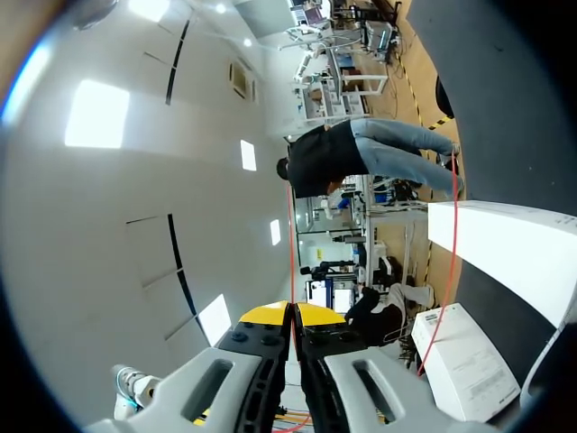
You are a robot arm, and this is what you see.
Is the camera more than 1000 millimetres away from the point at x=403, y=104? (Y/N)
Y
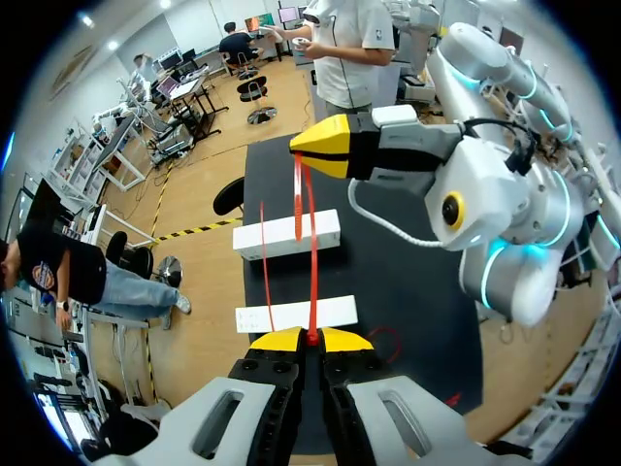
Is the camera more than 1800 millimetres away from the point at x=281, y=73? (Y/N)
Y
